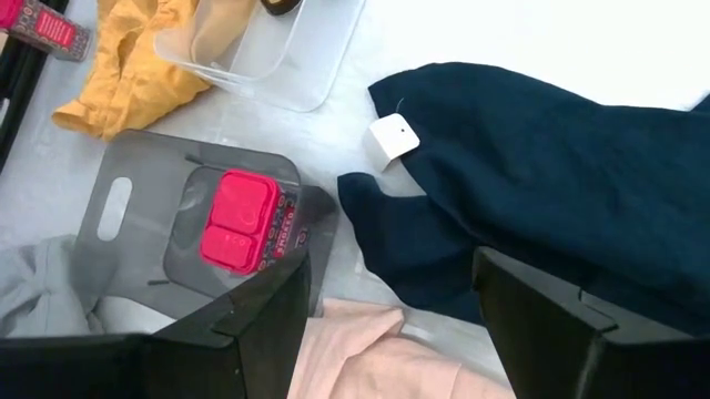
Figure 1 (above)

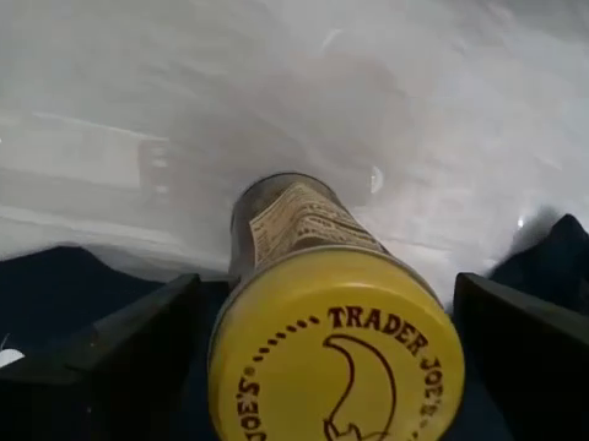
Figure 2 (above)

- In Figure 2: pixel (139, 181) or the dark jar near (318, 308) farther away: pixel (139, 181)
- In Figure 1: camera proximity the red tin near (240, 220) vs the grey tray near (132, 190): the red tin
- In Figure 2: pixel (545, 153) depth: 20.1 centimeters
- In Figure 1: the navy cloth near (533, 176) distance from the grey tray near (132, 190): 34.0 centimeters
